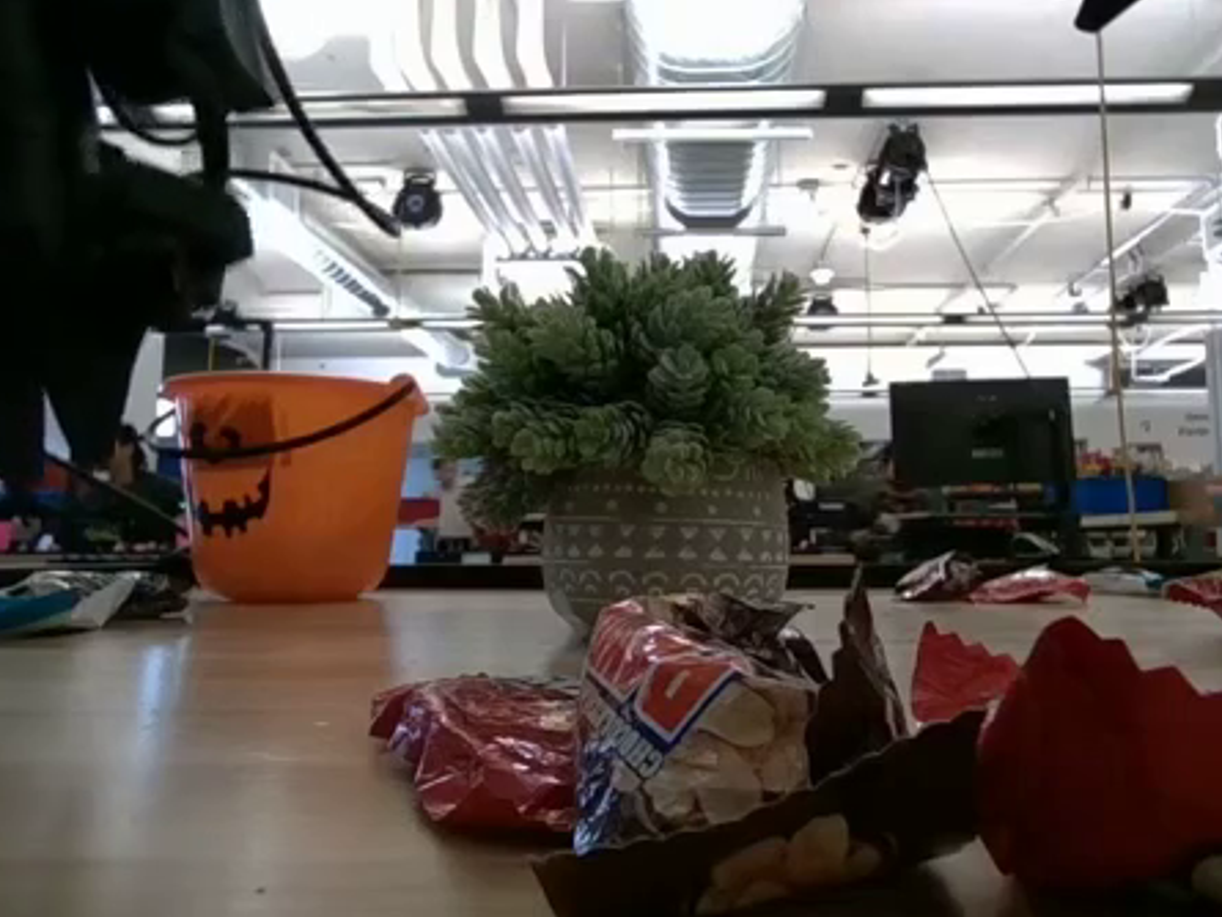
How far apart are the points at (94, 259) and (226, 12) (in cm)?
11.4
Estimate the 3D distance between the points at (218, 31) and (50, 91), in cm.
7.3
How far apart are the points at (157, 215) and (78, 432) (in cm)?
9.3
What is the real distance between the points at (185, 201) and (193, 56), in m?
0.080
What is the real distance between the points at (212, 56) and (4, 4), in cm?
8.2
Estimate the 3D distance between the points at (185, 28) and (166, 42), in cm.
1.0
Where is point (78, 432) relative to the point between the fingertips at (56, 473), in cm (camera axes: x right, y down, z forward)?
1.9, -1.6, -1.5
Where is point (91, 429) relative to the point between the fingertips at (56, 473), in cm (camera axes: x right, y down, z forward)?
2.1, -1.8, -1.0
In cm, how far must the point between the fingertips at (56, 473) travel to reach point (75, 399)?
3.8
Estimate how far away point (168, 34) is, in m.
0.362
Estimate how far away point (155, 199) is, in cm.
32.1
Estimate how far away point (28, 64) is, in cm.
36.2
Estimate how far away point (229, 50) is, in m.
0.369
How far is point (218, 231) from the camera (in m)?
0.345
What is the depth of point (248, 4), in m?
0.388
